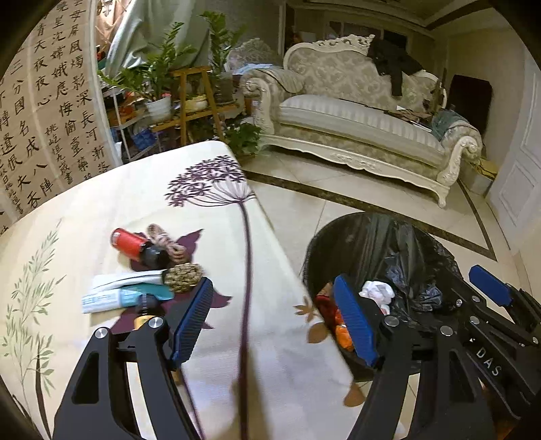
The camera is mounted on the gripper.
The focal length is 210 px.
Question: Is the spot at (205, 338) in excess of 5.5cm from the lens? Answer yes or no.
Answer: yes

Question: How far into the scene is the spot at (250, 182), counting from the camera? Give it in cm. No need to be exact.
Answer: 135cm

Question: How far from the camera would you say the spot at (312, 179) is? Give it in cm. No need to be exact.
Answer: 139cm

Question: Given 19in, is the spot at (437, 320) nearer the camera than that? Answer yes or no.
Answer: yes

